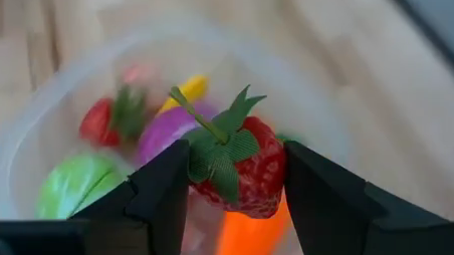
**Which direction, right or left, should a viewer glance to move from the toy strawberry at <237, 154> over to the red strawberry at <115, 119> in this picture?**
left

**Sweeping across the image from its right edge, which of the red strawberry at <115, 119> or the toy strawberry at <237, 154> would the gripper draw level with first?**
the toy strawberry

